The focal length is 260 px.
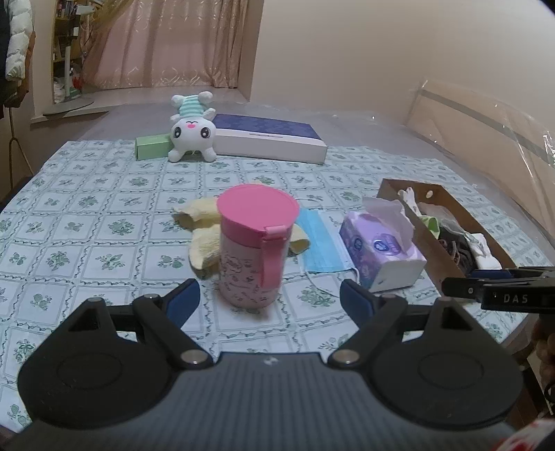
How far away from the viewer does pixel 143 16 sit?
4.750 feet

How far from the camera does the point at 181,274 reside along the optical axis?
1.164ft

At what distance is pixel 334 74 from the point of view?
4.705 feet

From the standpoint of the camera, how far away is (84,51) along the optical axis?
139.8 cm

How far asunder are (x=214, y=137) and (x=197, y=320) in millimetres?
508

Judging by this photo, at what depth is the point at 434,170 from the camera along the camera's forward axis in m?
0.980

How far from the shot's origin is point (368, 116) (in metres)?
1.524

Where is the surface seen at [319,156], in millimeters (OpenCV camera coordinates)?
(146, -185, 743)

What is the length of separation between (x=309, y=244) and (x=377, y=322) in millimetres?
354

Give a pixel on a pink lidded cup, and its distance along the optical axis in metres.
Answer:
[255, 250], 0.272 metres

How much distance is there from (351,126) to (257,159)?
2.562 ft

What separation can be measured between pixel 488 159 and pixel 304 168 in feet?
4.130

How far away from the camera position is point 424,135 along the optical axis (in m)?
1.587

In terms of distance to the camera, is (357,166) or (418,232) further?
(357,166)

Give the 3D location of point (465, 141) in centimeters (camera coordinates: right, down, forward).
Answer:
(123.6, -49.4, 124.0)

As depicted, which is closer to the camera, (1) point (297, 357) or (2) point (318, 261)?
(1) point (297, 357)

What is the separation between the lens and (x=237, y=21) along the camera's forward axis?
5.318ft

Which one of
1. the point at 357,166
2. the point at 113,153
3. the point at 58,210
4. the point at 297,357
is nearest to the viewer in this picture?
the point at 297,357
